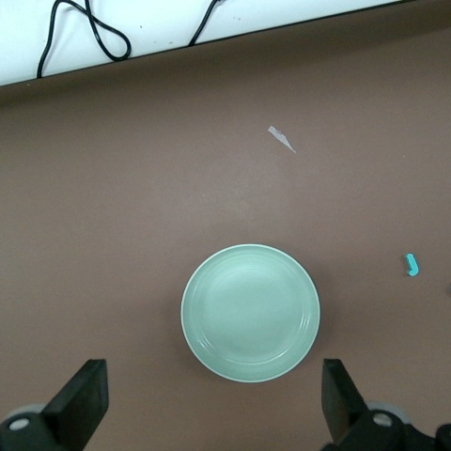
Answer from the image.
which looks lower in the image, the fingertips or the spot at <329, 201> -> the fingertips
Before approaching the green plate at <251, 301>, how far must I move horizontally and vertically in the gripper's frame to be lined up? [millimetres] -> 28 to the right and 77 down
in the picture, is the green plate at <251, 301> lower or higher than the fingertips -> higher
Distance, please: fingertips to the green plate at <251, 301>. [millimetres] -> 379
